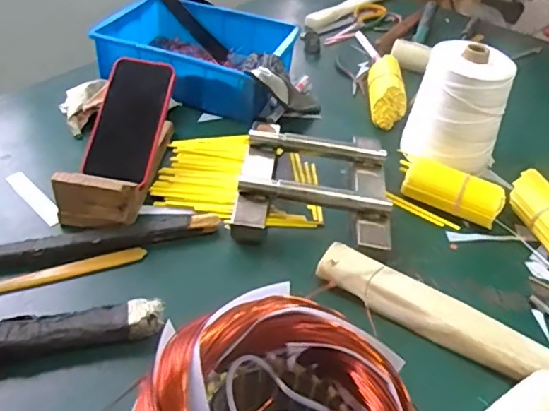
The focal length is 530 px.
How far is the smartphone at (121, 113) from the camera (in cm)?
65.3
